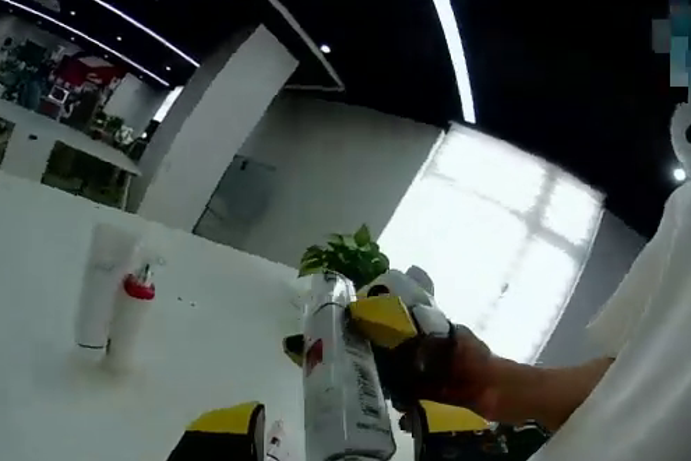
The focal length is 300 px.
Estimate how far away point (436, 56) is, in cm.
193.3
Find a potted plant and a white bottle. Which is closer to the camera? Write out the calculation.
Potted plant: at (355, 257), depth: about 107.6 cm
White bottle: at (348, 436), depth: about 9.4 cm
Compare the depths: 9.4 < 107.6
Answer: white bottle
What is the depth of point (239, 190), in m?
3.296
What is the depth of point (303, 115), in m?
3.294
